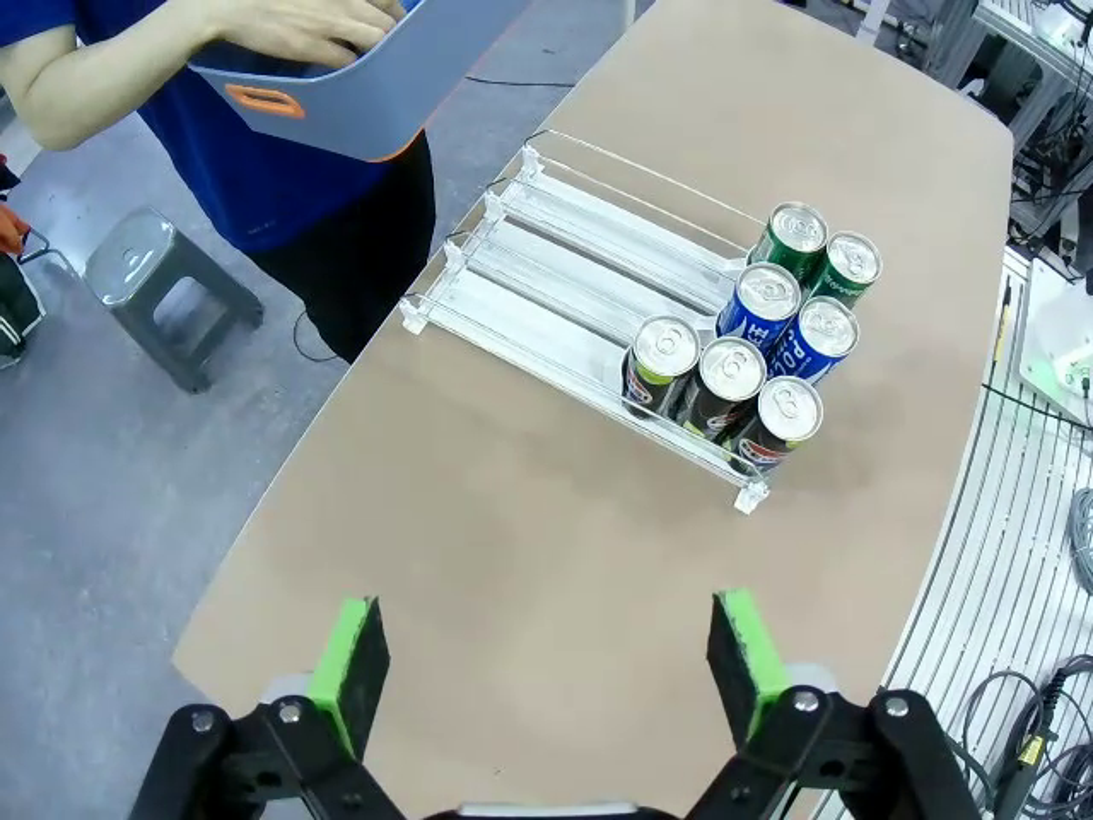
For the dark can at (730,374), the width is 4.7 cm.
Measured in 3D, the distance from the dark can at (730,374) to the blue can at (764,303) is 6.3 cm.
